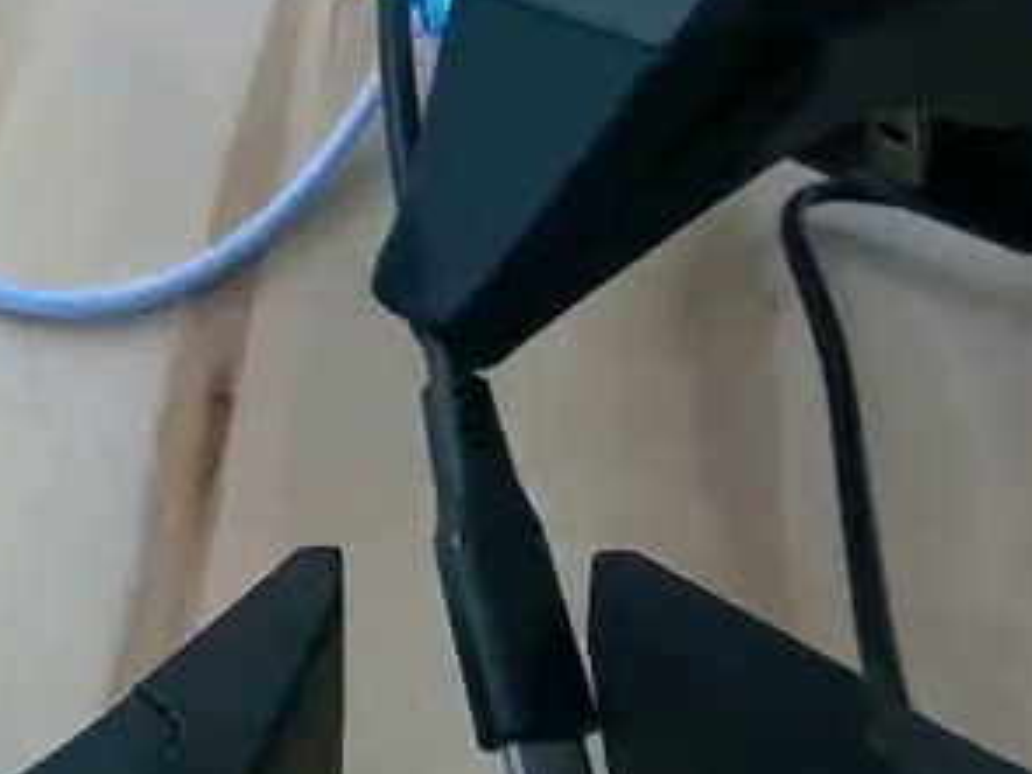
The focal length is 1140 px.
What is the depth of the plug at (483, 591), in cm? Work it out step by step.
Real size ≈ 1.0 cm
Edge pixels: (444, 600), (553, 575)
Size in pixels = √((553 − 444)² + (600 − 575)²) = 112 px
Distance from the camera = focal length × real size / size in pixels = 1140 × 1.0 / 112 = 10.2 cm
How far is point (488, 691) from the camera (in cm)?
9.9
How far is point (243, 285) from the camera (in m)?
0.180
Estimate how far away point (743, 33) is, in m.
0.112
